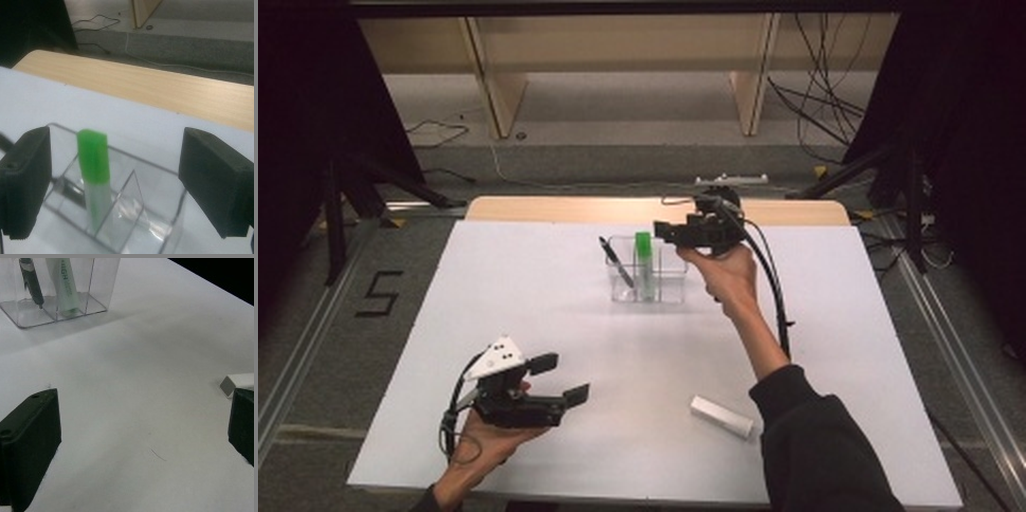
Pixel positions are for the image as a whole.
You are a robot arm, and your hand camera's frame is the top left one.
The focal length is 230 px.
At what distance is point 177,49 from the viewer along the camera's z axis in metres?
1.536

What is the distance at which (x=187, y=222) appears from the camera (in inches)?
9.14

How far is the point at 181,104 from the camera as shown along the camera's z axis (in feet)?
1.168

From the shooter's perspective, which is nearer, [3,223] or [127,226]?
[3,223]

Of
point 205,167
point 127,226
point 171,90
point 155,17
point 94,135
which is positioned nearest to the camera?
point 205,167

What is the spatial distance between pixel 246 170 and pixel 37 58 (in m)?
0.525

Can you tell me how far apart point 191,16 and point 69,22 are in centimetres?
89.3

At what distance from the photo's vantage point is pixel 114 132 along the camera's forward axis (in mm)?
313

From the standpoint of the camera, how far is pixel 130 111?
334mm

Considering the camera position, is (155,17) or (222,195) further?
(155,17)

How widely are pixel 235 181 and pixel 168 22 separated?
6.132 feet

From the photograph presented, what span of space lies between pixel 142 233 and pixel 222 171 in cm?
17.8

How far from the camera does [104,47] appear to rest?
171.3cm

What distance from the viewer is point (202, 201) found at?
0.294 feet

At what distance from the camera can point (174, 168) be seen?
0.269 m

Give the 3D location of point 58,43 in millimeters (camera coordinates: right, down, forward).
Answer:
(-431, -525, 1405)

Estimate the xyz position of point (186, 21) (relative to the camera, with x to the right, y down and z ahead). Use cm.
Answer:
(41.9, -75.4, 171.4)

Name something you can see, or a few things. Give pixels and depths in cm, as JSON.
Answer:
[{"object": "green cap", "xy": [93, 155], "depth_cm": 16.6}]
